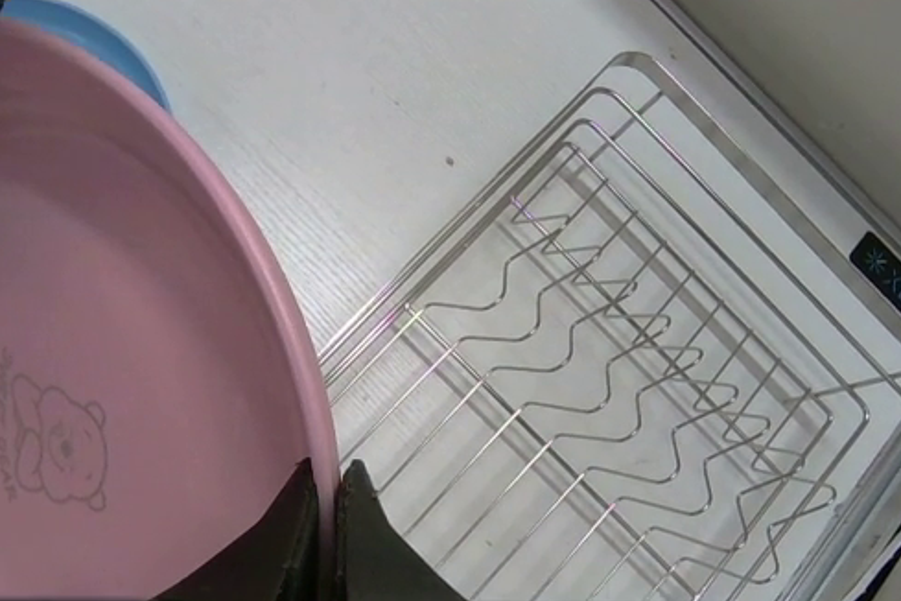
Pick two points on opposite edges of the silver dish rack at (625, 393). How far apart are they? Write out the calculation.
Actual size ≈ 39.5 cm
Edges: (452, 220), (821, 589)
Size in the image = sqrt((821 - 452)^2 + (589 - 220)^2) = 522 px
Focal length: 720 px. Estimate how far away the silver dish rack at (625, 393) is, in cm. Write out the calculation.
Depth = focal length * actual size / size in the image = 720 * 39.5 / 522 = 54.5 cm
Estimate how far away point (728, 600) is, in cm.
50.5
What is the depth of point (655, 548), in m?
0.50
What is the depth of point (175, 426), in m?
0.17
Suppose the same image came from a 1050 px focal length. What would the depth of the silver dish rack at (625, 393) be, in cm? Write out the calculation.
Depth = focal length * actual size / size in the image = 1050 * 39.5 / 522 = 79.5 cm
